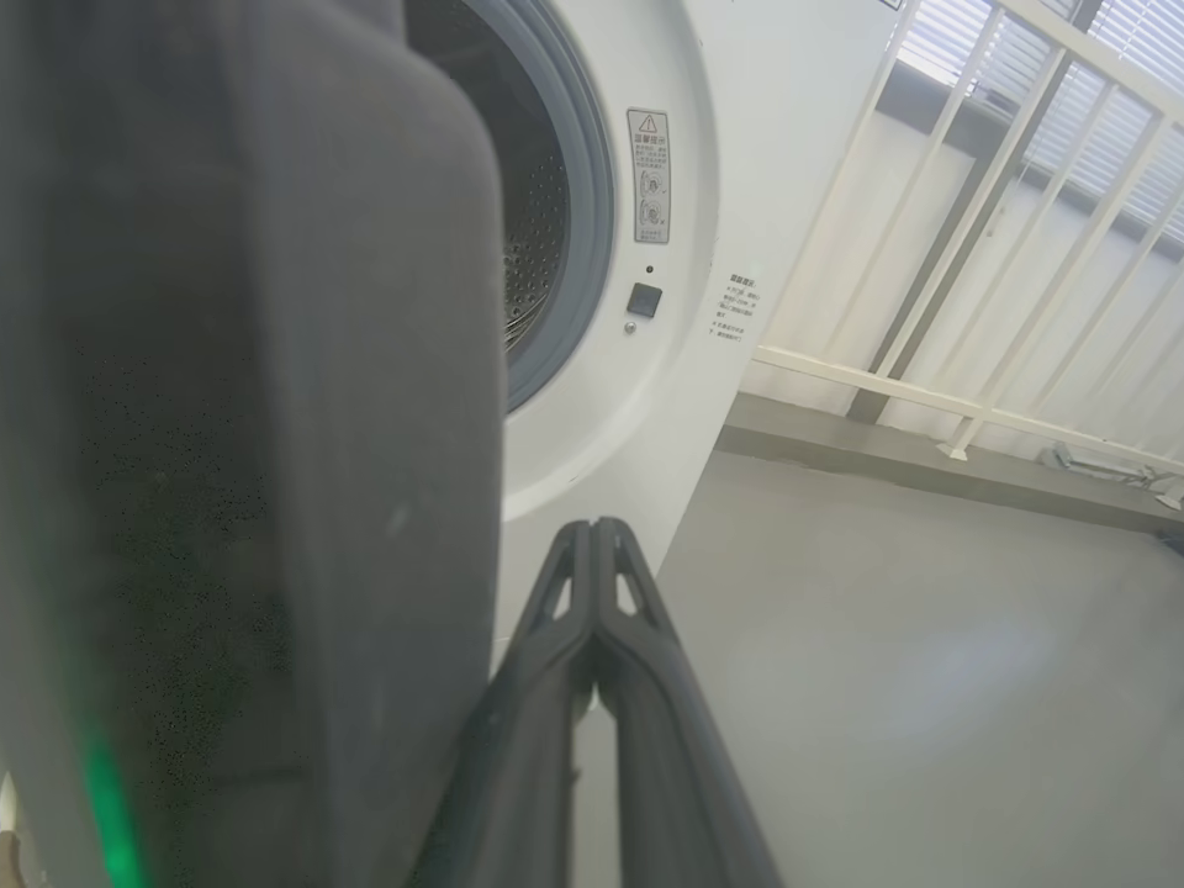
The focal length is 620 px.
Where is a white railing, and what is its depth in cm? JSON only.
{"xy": [1169, 353], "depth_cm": 163.8}
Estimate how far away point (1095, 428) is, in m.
1.731
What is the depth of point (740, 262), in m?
0.425
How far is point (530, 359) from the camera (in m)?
0.443
